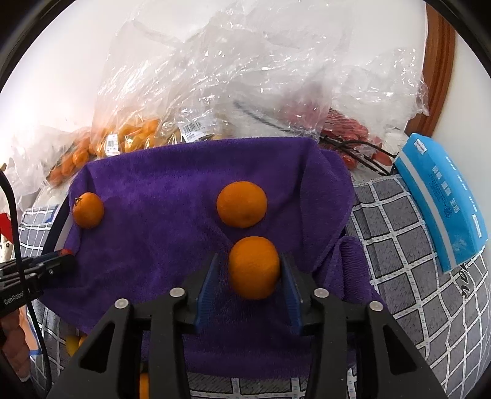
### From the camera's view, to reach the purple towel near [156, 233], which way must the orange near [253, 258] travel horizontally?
left

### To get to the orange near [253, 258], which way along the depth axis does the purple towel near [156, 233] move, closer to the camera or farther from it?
closer

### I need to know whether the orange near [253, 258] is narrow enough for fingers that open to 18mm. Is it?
nope

